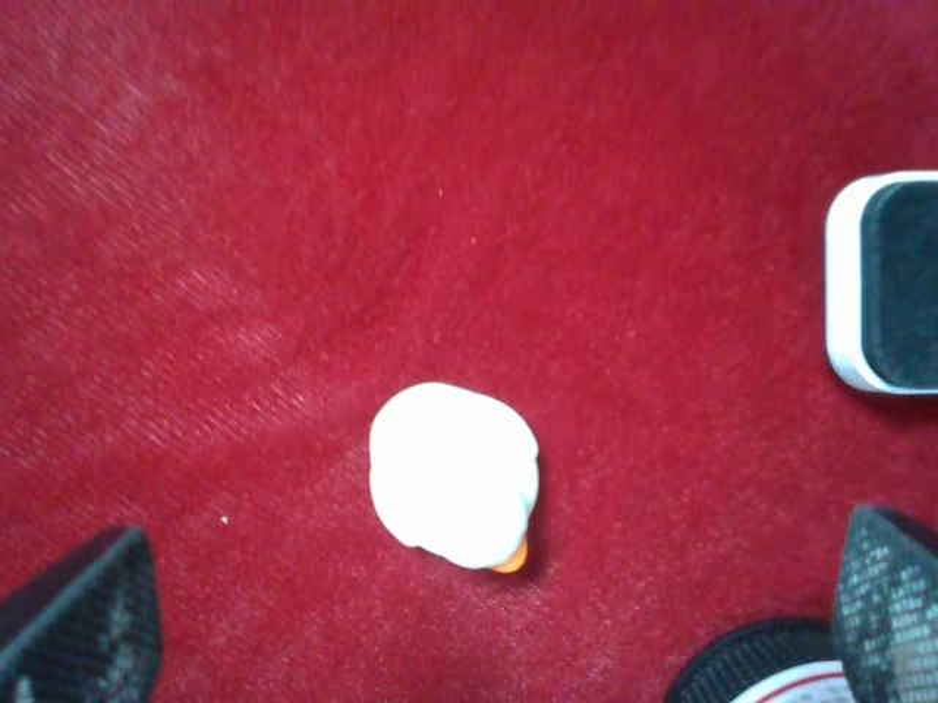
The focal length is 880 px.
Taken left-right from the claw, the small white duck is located 8 mm to the left.
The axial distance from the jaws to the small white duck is 93 mm.
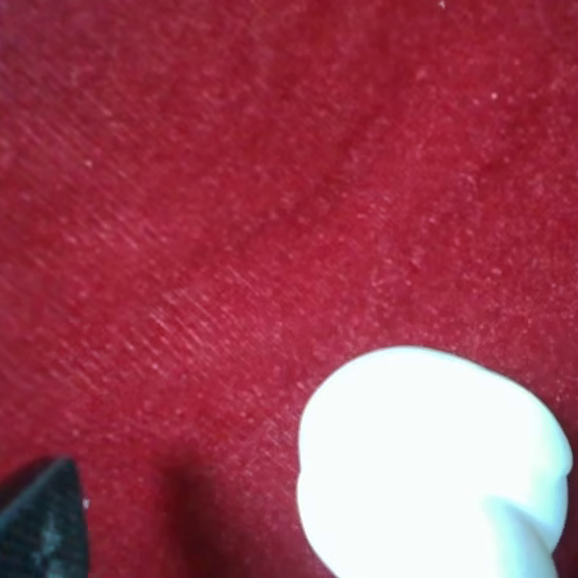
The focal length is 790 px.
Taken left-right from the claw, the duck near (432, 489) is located 6 mm to the right.
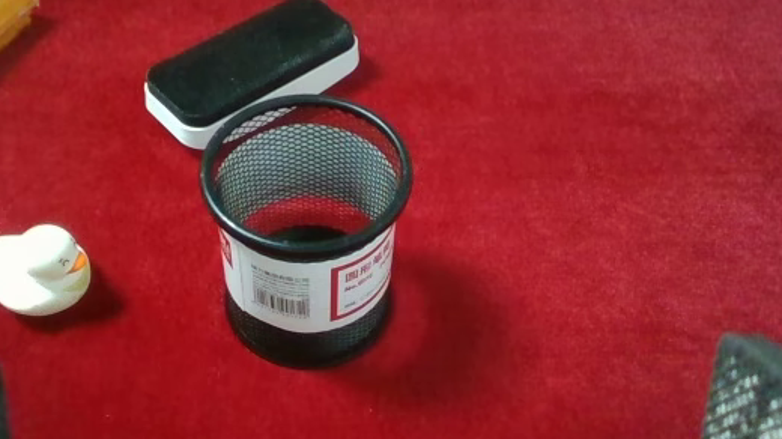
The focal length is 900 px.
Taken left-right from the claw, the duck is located 139 mm to the left.
